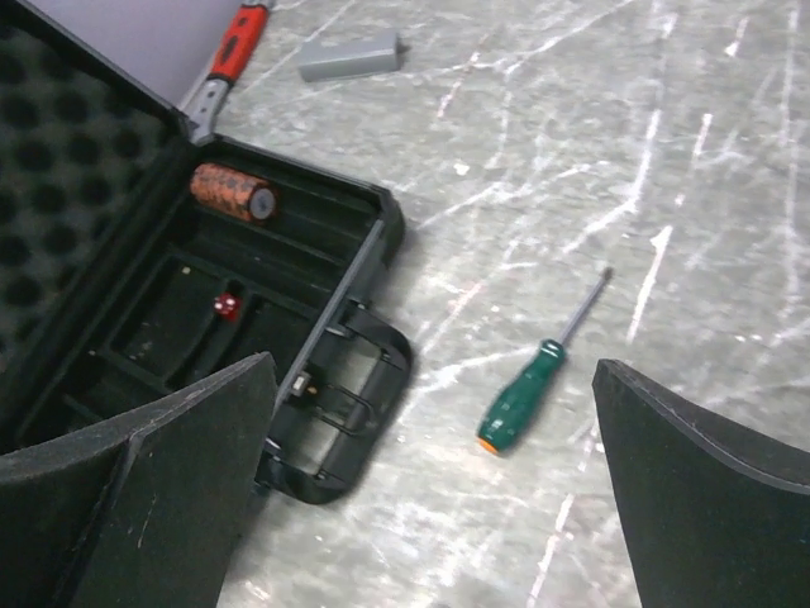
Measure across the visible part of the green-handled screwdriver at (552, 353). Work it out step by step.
Actual size ~ 16.4 cm
Edges: (486, 449), (611, 269)
Size in the image = sqrt((611 - 486)**2 + (449 - 269)**2) = 219 px
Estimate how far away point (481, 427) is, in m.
0.371
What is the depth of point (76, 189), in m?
0.464
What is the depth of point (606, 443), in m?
0.138
